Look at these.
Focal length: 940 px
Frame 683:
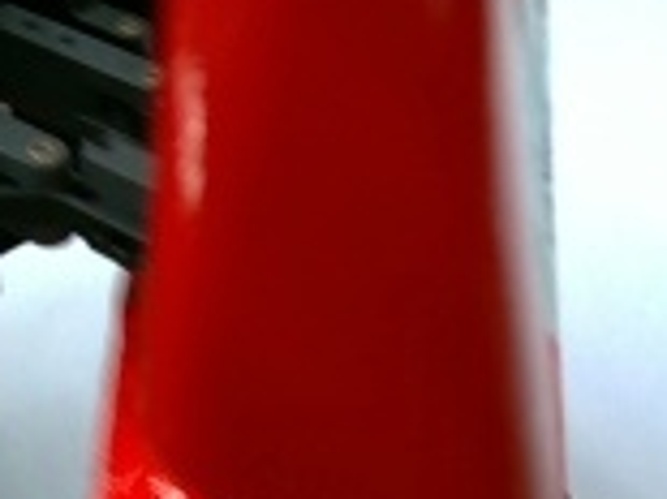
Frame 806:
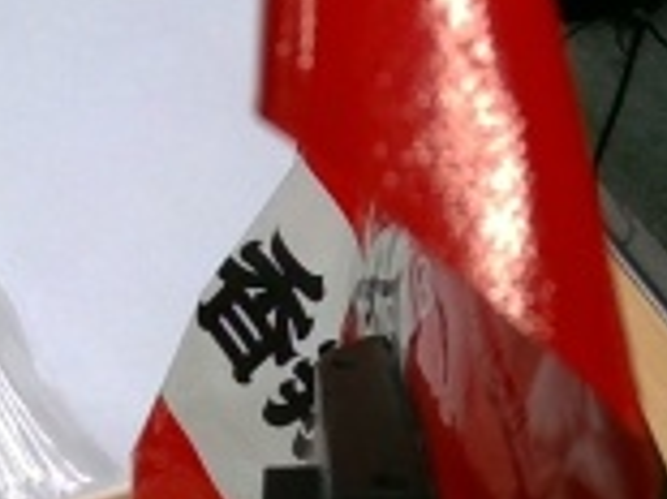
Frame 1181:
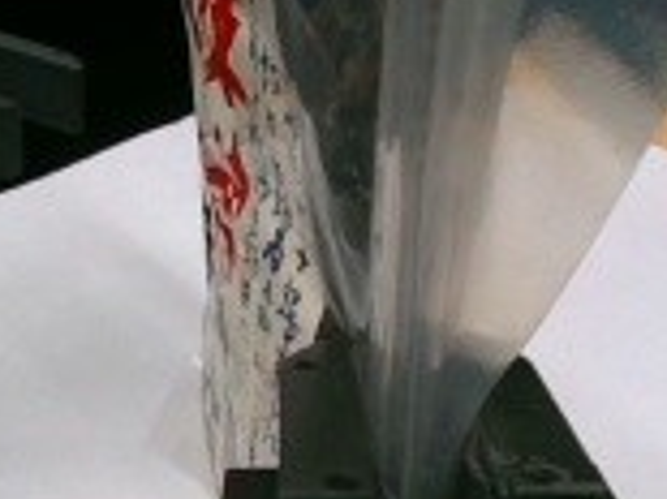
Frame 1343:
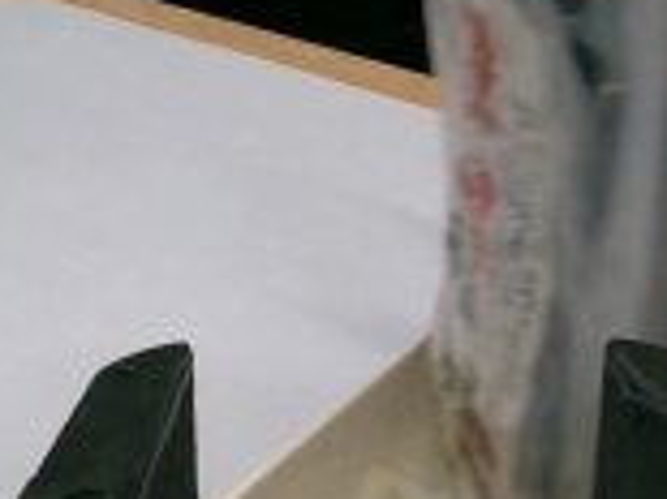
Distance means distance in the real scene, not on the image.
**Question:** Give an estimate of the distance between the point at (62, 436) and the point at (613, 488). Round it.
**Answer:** ~6 centimeters

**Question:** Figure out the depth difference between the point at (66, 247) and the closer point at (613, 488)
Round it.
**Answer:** ~34 centimeters

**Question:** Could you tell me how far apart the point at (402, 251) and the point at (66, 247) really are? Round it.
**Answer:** ~15 centimeters

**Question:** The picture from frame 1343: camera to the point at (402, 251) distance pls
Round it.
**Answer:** ~43 centimeters

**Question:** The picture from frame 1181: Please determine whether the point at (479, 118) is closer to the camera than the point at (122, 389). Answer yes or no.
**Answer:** Yes

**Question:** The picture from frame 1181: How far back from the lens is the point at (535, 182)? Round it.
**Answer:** ~8 centimeters

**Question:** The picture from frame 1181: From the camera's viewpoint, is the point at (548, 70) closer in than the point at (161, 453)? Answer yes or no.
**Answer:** Yes

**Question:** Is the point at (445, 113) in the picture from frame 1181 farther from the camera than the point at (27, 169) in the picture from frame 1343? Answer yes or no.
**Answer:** No

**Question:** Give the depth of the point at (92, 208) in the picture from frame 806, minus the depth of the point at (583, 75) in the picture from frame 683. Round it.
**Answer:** -8 centimeters

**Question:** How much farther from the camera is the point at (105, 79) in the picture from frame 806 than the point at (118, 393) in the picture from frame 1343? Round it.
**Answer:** 32 centimeters

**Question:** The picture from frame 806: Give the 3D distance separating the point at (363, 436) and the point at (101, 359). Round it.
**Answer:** ~26 centimeters

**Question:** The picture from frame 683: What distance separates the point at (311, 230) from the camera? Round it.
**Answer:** ~7 centimeters

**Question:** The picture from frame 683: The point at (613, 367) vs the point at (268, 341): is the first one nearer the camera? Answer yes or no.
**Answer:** No

